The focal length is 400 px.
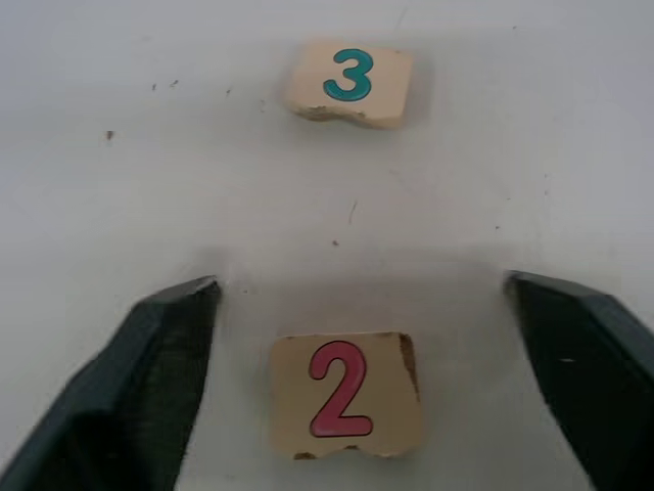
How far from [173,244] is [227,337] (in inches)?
1.21

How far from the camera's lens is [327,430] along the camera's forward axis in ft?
0.293

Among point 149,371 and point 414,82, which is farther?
point 414,82

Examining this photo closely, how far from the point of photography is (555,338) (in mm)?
78

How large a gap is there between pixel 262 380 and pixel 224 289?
0.026 meters

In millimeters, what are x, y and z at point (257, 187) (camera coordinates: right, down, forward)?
(-21, -17, 118)

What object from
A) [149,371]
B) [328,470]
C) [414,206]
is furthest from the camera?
[414,206]

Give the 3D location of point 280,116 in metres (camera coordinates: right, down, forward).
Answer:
(-0.015, -0.040, 0.125)

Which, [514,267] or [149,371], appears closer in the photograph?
[149,371]

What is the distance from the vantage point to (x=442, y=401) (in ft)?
0.316

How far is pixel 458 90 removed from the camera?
12.6 cm

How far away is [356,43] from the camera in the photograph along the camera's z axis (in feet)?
0.431

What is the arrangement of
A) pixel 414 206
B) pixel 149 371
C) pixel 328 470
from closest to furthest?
pixel 149 371 < pixel 328 470 < pixel 414 206

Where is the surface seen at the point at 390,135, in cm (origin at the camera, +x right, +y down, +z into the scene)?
(1.9, -3.3, 12.1)

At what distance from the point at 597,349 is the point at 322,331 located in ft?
0.195

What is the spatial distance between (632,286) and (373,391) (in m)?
0.073

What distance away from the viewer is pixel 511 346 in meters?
0.099

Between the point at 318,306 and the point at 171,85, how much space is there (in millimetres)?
89

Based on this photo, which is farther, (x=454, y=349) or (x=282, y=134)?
(x=282, y=134)

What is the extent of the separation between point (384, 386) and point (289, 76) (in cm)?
9.8

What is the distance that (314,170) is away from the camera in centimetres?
11.9

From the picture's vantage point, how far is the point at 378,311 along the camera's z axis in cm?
10.4

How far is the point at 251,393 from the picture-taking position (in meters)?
0.099
